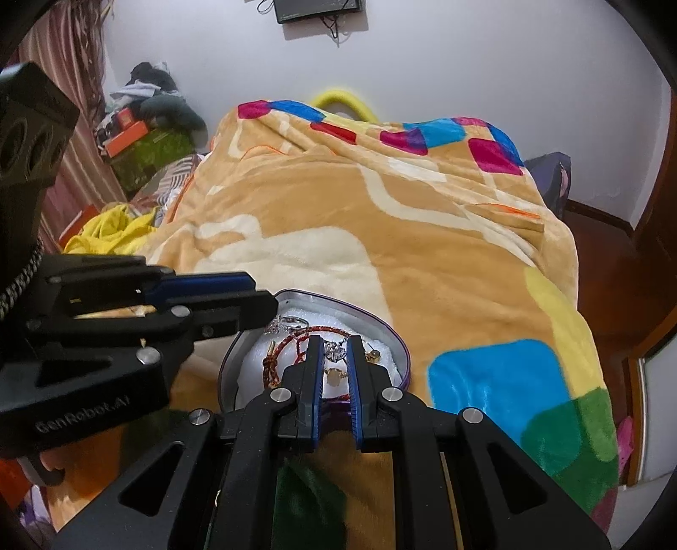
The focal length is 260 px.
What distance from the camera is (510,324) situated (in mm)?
152

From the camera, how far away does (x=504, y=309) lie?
0.523 ft

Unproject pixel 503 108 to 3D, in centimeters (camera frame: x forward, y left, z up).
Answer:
(83.7, -83.2, 82.1)

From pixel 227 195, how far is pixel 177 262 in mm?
110

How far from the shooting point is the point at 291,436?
0.213 ft

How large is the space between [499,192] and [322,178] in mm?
334

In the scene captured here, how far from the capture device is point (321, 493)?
97 mm

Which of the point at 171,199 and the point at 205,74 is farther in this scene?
the point at 205,74

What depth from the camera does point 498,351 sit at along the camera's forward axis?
143 mm

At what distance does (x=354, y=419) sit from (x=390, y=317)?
0.111m

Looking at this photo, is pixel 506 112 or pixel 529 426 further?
pixel 506 112

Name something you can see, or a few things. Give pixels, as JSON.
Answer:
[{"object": "red braided bracelet", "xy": [282, 353]}]

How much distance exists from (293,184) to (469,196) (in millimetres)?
282

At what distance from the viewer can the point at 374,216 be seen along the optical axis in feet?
0.768

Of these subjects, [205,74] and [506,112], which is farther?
[205,74]

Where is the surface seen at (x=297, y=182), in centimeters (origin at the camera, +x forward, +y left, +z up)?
(26.9, 3.5, 10.6)

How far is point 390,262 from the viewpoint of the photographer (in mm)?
211

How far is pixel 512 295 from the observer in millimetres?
168
